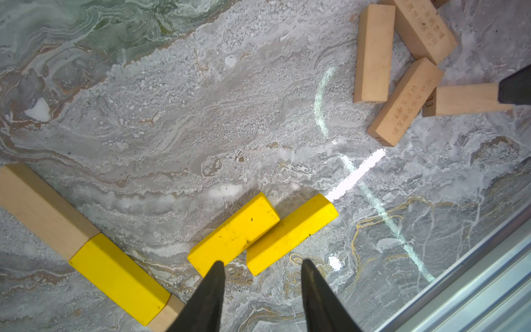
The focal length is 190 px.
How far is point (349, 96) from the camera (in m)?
0.180
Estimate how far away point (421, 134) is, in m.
0.188
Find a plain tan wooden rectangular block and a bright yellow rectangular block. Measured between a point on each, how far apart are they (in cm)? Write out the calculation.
Plain tan wooden rectangular block: pixel (377, 17), depth: about 15.9 cm
Bright yellow rectangular block: pixel (100, 261), depth: about 17.0 cm
Gap across the image: about 31.8 cm
Depth gap = 17.0 - 15.9 = 1.1 cm
Distance = sqrt(gap across the image^2 + depth gap^2) = sqrt(31.8^2 + 1.1^2) = 31.8 cm
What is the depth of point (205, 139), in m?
0.177
